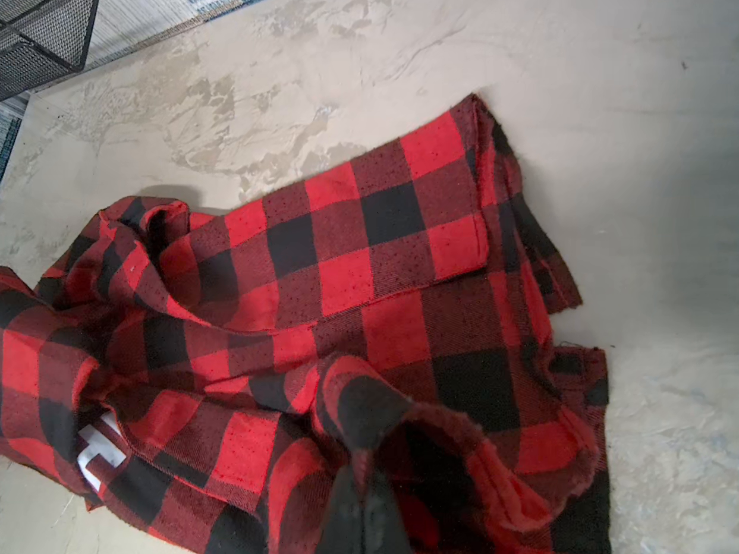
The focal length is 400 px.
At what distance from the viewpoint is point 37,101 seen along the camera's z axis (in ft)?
1.999

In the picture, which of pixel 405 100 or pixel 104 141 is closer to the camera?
pixel 405 100

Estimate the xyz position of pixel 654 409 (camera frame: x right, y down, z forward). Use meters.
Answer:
(0.135, 0.059, 0.195)

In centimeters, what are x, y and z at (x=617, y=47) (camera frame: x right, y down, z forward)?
(14.8, -12.9, 24.0)

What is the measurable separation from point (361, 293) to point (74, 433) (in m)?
0.203

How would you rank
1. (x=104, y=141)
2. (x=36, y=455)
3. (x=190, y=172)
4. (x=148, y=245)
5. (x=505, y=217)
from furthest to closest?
(x=104, y=141) → (x=190, y=172) → (x=148, y=245) → (x=36, y=455) → (x=505, y=217)

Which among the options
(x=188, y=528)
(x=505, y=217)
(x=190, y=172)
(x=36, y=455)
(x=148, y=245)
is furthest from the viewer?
(x=190, y=172)

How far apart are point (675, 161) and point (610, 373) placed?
0.361 ft

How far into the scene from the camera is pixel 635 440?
19.6cm

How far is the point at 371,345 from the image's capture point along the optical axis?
0.800 ft

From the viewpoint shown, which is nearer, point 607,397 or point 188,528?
point 607,397

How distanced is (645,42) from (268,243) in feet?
0.878

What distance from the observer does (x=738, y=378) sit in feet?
0.607

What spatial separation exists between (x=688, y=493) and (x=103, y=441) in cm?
33.1

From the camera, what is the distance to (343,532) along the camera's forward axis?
7.3cm

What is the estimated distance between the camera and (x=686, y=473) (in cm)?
18.6

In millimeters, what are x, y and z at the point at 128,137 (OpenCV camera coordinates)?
(-283, -154, 459)

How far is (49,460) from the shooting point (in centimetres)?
26.9

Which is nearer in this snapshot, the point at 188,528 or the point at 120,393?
the point at 188,528

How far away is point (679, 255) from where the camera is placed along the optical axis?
0.668ft

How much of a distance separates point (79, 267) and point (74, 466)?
17.6cm

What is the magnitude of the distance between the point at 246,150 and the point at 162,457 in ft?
0.794

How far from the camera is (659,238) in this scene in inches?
8.23
